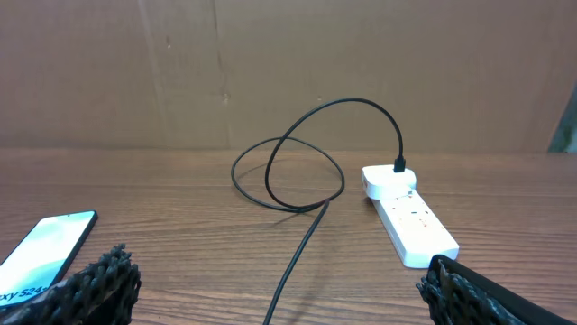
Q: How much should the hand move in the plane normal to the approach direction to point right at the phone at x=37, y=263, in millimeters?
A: The gripper should go 291 millimeters left and 177 millimeters down.
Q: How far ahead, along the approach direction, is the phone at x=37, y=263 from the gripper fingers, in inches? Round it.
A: 7 inches more.
